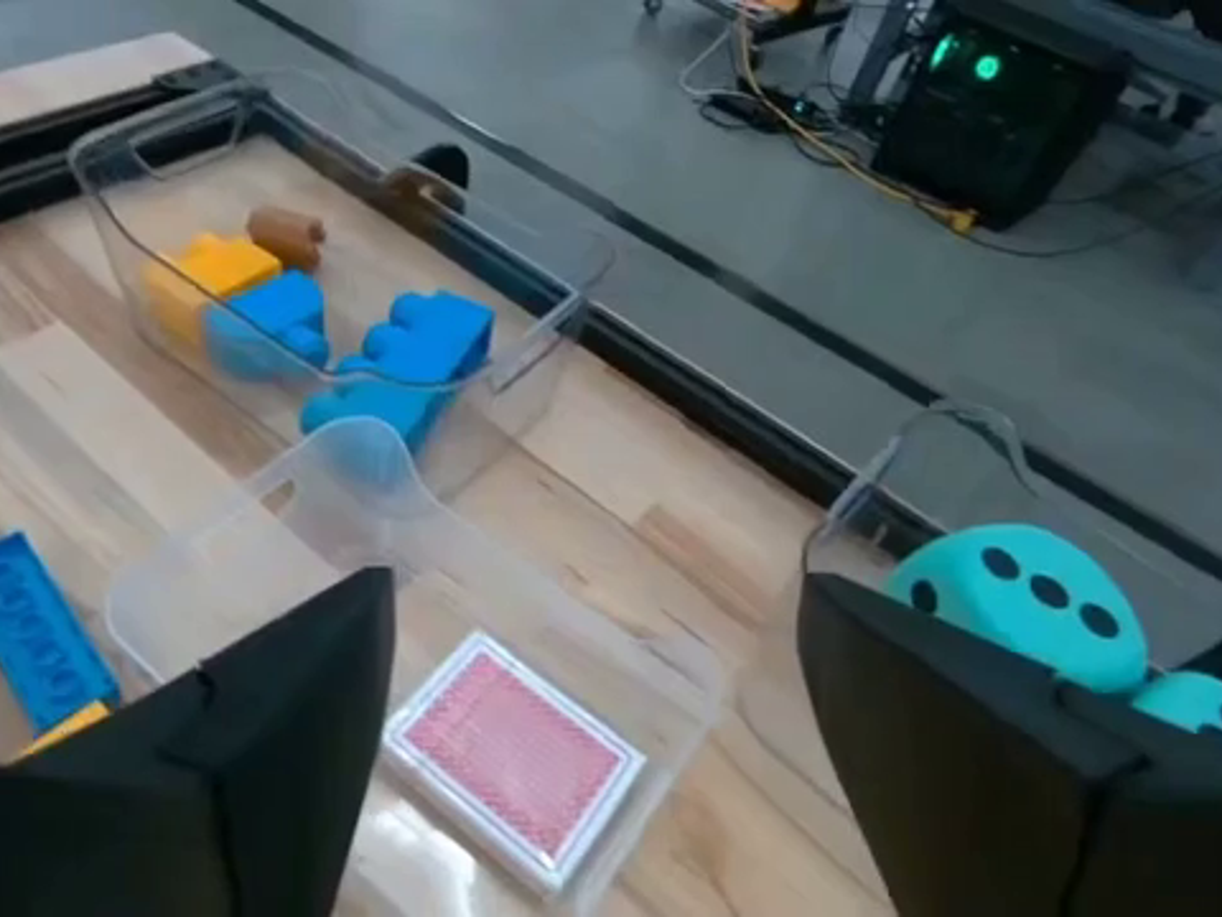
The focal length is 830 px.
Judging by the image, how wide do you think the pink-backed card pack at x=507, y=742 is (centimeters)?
About 9.6 centimeters, judging by the image.
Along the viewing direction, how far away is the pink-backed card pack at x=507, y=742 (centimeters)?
I'd estimate 35.9 centimeters.
